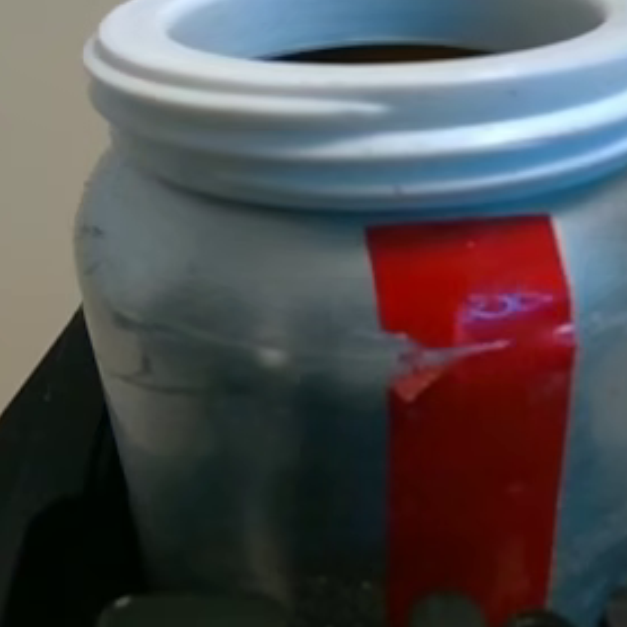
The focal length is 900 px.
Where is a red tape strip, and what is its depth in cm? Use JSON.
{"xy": [477, 289], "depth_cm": 6.4}
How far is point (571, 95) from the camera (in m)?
0.064
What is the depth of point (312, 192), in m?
0.063
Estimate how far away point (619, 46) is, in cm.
6.6
